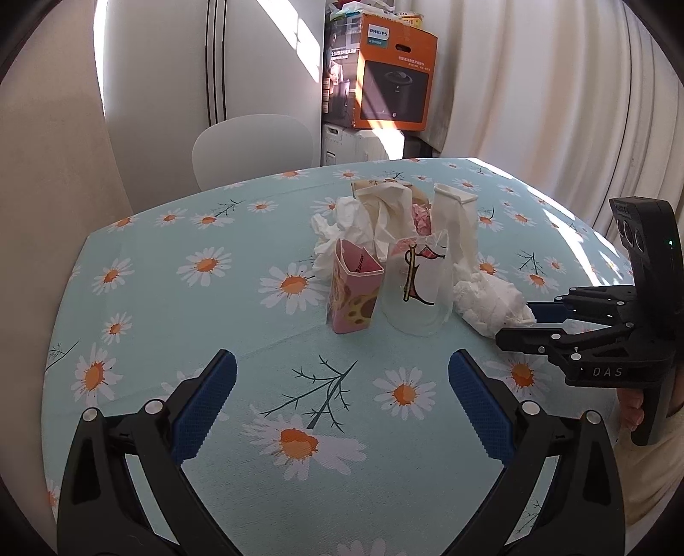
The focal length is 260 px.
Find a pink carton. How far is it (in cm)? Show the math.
Position in the image: (354, 294)
Edge pixels: (331, 285), (379, 291)
Size in pixels = sqrt((379 - 331)^2 + (291 - 285)^2) = 48 px
True size ≈ 3.2 cm
Depth = focal length * true size / size in pixels = 260 * 3.2 / 48 = 17.3 cm
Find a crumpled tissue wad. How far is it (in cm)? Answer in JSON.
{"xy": [491, 299], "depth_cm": 17.7}
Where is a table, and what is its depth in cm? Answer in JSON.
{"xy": [170, 299], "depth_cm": 20.6}
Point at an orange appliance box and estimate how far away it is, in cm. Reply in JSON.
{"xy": [397, 77], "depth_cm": 86.6}
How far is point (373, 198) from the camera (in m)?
0.216
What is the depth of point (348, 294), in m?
0.164
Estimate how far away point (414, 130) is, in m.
1.109
